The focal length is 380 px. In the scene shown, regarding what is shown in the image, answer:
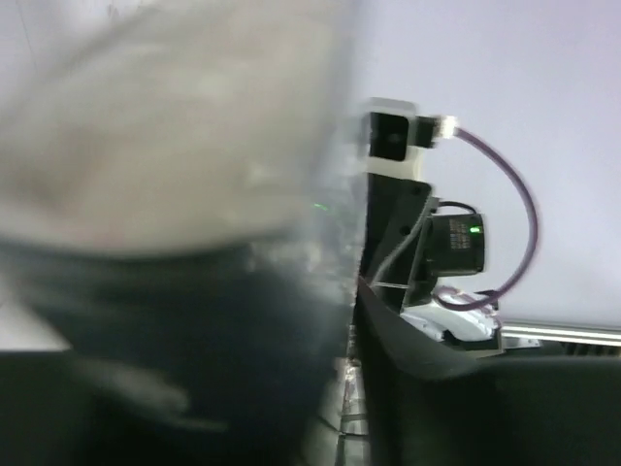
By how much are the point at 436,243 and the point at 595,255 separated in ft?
2.23

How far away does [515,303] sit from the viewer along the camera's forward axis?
2.879 feet

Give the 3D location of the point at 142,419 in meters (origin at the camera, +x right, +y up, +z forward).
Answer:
(-0.020, -0.022, 0.044)

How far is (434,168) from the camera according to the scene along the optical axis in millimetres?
765

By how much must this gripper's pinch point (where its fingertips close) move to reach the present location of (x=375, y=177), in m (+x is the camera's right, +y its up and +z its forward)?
(0.048, 0.064, 0.152)

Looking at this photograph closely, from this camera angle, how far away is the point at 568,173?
2.402 ft

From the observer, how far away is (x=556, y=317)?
88.3 cm

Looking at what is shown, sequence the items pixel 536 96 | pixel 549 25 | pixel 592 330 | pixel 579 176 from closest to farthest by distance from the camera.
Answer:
pixel 549 25, pixel 536 96, pixel 579 176, pixel 592 330

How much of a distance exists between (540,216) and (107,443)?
890mm

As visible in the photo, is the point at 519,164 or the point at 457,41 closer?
the point at 457,41

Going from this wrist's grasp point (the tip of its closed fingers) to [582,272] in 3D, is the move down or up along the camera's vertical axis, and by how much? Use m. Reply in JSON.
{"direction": "down", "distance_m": 0.064}

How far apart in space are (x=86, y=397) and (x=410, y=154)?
0.955 ft

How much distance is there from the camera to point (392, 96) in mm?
709

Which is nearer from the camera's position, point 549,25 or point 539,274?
point 549,25

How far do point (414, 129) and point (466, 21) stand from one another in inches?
19.24

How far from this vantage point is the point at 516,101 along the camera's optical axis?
68.7 cm

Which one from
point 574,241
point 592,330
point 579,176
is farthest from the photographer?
point 592,330

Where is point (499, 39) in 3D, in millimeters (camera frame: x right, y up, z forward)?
(315, 336, 648)

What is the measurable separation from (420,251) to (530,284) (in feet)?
2.26

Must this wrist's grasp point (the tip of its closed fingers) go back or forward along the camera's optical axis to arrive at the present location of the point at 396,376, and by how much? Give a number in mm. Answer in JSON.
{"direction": "back", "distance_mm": 89}

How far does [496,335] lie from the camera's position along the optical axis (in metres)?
0.56

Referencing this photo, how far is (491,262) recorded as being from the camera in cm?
84.0

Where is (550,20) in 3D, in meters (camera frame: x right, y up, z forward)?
(0.391, 0.356, 0.627)

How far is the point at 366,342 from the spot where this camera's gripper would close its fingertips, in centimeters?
5.7

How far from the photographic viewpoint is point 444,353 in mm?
75

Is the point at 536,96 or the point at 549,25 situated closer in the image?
the point at 549,25

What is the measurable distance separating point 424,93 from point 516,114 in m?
0.17
